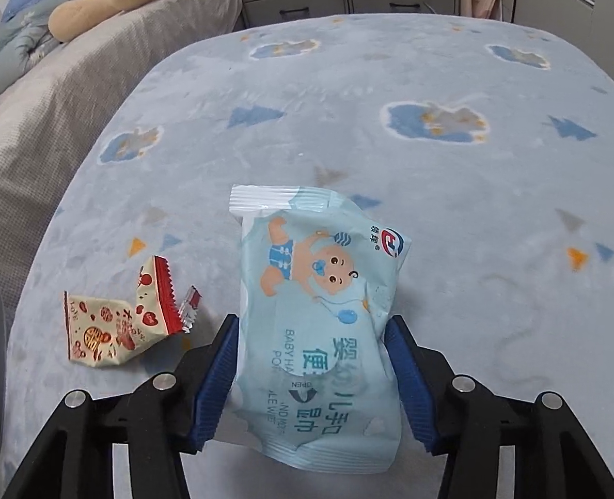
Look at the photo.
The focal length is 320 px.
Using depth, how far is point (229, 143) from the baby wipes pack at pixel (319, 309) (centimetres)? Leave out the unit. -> 18.9
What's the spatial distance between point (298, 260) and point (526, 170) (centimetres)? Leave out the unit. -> 18.5
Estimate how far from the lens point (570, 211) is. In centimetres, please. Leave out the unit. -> 15.9
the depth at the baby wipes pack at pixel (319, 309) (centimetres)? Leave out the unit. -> 10.4
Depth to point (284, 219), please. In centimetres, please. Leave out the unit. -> 11.1
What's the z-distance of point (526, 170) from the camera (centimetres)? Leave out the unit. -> 18.2
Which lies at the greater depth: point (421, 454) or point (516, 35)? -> point (516, 35)
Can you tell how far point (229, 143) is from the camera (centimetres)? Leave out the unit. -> 24.4
